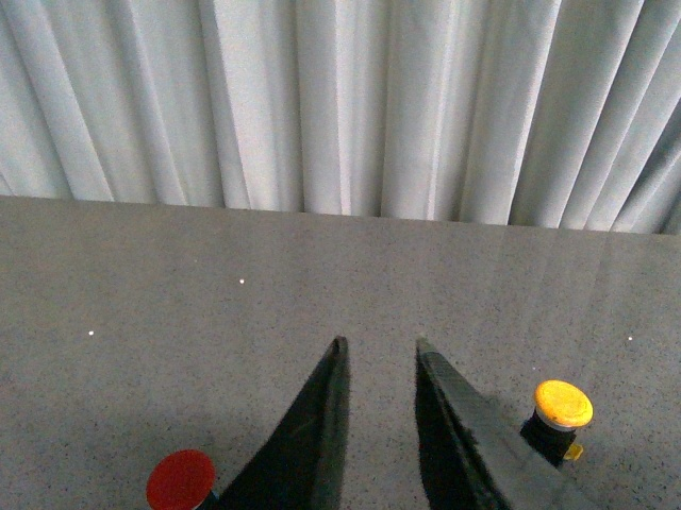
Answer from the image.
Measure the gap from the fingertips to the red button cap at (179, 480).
about 19.0 cm
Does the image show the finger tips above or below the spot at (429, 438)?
above
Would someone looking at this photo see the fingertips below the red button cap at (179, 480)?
no
